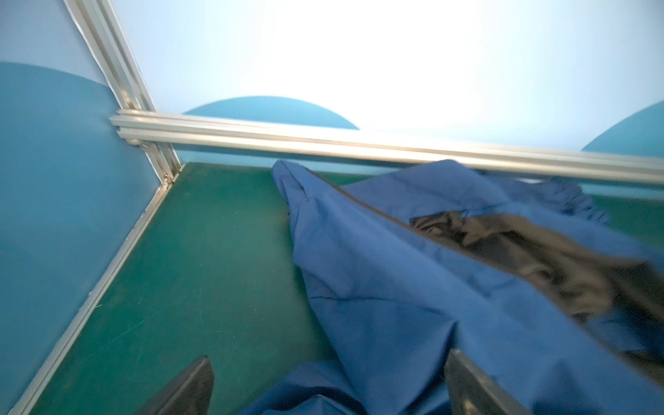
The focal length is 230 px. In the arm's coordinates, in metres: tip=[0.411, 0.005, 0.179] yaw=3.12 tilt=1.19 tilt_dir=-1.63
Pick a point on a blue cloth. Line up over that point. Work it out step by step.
Blue cloth: at (404, 301)
Going straight down, the gripper lands at: (308, 414)
Gap right in the image ≈ 0.076 m
Gap up in the image ≈ 0.064 m
Image right, in the arm's axes = (cos(yaw), sin(yaw)) = (cos(3.12), sin(3.12)) = (-1.000, 0.022)
Image up, in the arm's axes = (-sin(yaw), cos(yaw)) = (-0.022, -1.000)
Move = gap right × image right + gap up × image up = 0.076 × (-1.000, 0.022) + 0.064 × (-0.022, -1.000) = (-0.077, -0.062) m
Goal = tip + move = (0.411, 0.005) + (-0.077, -0.062) = (0.334, -0.057) m
Distance to move = √((-0.077)² + (-0.062)²) = 0.099 m
Lined up already (within 0.02 m)? 0.099 ≥ 0.02, so no
